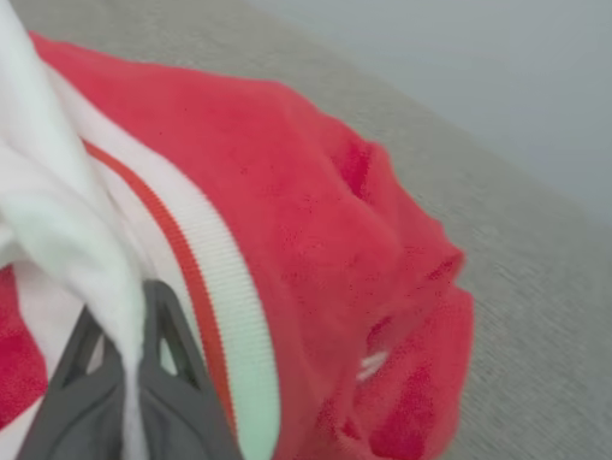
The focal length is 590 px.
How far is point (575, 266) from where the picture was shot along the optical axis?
0.286 meters

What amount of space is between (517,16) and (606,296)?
22.7 centimetres

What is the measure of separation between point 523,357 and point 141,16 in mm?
228

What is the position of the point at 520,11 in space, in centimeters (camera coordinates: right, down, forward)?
(13.5, -14.3, 43.2)

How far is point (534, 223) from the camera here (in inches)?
11.53

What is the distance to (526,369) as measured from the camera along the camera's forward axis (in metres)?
0.246

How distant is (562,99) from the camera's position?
461 mm

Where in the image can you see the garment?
(319,218)

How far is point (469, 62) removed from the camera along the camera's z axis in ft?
1.540

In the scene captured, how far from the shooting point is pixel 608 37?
16.55 inches

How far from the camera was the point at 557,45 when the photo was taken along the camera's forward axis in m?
0.436

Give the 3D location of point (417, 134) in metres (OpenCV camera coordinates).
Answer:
(0.050, -0.045, 0.303)

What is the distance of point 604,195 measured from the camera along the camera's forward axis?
0.495 metres

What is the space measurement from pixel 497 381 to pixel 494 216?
7.7cm

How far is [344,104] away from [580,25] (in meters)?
0.205
